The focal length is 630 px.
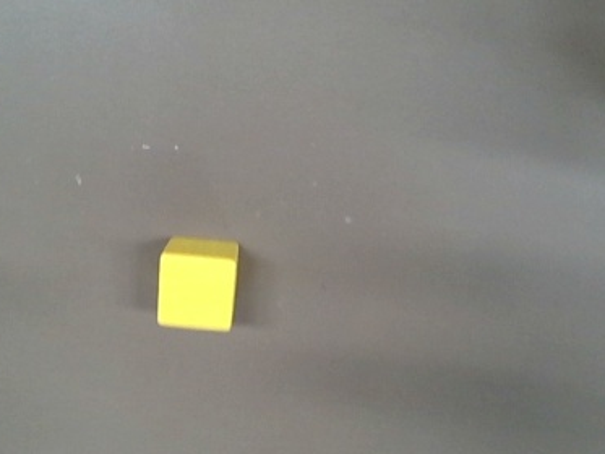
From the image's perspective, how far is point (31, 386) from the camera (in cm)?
46.6

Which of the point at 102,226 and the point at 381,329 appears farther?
the point at 381,329

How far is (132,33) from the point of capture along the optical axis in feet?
1.36

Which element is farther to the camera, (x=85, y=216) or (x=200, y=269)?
(x=85, y=216)

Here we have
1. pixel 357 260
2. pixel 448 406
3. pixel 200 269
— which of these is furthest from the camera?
pixel 448 406

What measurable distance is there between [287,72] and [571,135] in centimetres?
19.9

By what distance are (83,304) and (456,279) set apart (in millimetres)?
275

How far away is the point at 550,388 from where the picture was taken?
49.1 cm

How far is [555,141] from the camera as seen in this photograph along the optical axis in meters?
0.45

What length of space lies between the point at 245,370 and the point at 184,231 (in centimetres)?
11.7

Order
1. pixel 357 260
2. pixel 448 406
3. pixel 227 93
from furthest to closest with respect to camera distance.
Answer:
1. pixel 448 406
2. pixel 357 260
3. pixel 227 93

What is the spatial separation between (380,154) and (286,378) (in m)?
0.18

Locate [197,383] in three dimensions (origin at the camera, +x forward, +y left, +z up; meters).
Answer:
(0.474, 0.082, -0.121)

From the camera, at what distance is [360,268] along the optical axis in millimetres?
461

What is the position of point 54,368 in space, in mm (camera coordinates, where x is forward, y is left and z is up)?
(464, 192, -110)

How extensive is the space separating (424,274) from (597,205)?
0.13m

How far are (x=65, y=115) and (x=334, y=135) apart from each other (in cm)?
18.7

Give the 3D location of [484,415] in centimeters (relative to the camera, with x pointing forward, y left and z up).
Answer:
(49.3, -13.8, -14.6)

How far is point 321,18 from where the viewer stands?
1.382ft

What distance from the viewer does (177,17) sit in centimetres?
41.5

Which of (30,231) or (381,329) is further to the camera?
(381,329)

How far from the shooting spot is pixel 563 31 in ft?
1.42

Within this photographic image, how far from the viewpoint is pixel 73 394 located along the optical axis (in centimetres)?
47.0
